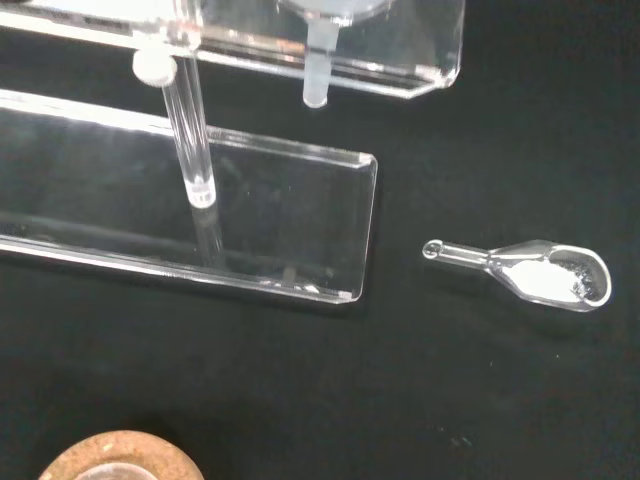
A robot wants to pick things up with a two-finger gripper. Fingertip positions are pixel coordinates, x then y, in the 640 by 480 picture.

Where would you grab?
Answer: [[532, 304], [544, 234]]

